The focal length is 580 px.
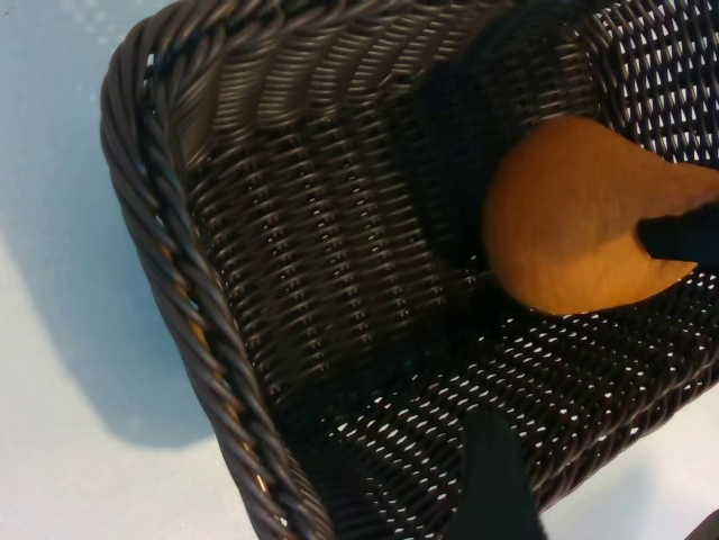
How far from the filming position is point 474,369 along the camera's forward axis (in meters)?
0.199

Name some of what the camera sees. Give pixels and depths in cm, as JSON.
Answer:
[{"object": "orange", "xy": [573, 225], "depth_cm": 16.6}]

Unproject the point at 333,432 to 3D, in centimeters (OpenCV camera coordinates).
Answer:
(-1.1, 5.7, 18.9)

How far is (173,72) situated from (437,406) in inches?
5.07

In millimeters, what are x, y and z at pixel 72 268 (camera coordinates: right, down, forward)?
(-82, 4, 163)

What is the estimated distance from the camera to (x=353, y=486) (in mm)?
168

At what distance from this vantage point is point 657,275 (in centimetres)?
16.9

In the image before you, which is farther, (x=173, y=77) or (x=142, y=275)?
(x=142, y=275)

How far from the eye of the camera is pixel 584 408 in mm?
178

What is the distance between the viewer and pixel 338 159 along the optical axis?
0.598 ft

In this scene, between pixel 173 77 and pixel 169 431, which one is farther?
pixel 169 431

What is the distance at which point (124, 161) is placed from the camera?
11.0cm

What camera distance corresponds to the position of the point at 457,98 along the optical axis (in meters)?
0.196

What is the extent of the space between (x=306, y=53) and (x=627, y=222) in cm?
9.8

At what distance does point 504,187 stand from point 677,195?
0.047 m

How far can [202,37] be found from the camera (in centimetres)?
11.5

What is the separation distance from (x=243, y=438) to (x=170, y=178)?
5.6 cm
